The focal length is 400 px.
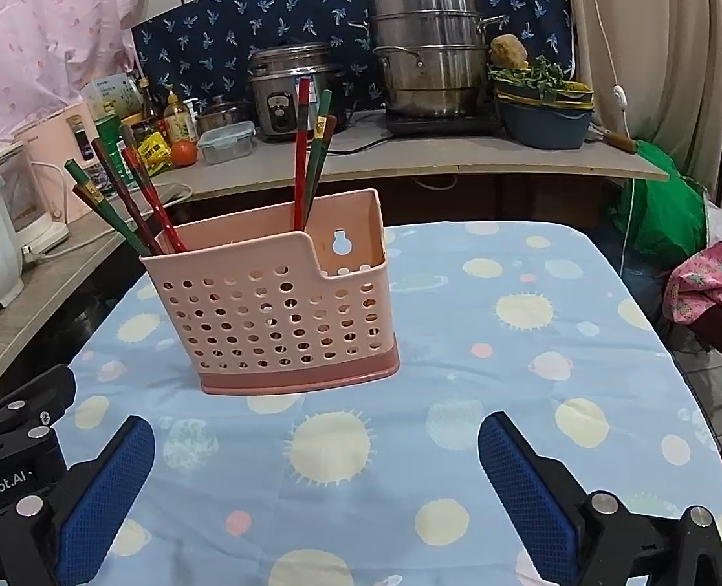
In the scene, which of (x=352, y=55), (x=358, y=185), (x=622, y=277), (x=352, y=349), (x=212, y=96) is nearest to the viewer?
(x=352, y=349)

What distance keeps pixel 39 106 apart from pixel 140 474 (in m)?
1.11

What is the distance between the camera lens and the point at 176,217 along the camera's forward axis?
2.852 ft

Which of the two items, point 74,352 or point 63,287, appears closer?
point 63,287

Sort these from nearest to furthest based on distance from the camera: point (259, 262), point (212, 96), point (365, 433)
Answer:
point (259, 262)
point (365, 433)
point (212, 96)

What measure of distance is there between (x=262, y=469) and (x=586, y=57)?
1.28 metres

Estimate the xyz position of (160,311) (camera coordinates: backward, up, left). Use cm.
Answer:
(-47.8, -2.3, 26.0)

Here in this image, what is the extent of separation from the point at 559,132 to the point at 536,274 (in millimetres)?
491

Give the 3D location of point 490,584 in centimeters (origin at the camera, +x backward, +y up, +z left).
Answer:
(-18.5, -17.1, -8.3)

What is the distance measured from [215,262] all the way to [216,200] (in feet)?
2.22

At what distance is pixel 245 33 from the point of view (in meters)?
1.06

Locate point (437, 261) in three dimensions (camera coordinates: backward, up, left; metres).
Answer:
(-0.487, 0.039, -0.094)

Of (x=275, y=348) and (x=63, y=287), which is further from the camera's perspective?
(x=63, y=287)

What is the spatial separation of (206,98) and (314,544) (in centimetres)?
140.1

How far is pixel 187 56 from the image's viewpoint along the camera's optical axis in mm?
1107

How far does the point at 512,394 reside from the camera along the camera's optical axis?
0.991ft

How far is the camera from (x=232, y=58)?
1.12 metres

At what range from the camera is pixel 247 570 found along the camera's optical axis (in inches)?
8.17

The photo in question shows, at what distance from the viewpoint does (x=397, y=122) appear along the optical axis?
88.5 cm

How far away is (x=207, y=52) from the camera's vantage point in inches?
43.30

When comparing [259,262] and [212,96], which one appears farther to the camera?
[212,96]

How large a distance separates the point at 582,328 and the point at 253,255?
313 millimetres

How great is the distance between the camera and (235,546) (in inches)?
8.74
